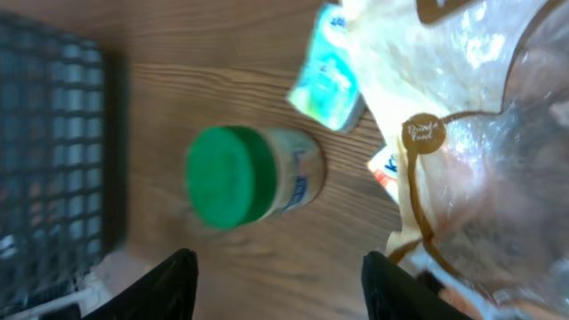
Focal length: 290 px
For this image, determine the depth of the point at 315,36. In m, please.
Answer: Approx. 0.20 meters.
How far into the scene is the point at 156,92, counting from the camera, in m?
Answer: Approx. 0.39 meters.
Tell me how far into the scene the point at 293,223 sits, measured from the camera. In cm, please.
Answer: Approx. 25 centimeters.
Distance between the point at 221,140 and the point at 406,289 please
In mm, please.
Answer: Approx. 136 millimeters.
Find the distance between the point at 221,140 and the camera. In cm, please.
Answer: Approx. 18 centimeters.
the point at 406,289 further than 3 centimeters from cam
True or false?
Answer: True.
